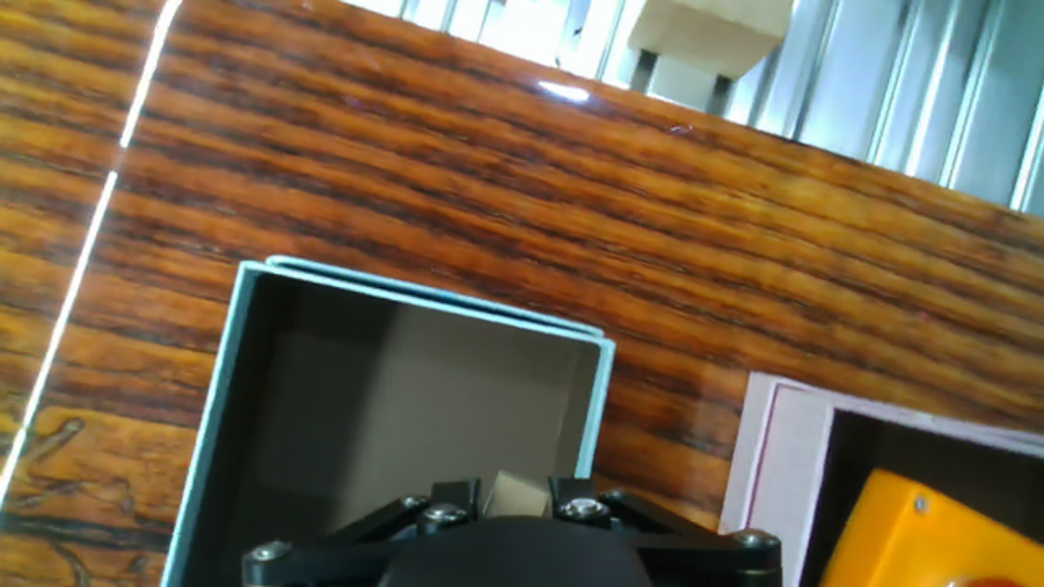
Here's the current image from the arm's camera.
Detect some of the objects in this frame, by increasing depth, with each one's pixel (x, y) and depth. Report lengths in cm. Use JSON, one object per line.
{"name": "light blue box", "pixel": [335, 392], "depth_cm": 35.0}
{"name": "silver metal rack", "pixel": [950, 93], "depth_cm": 37.9}

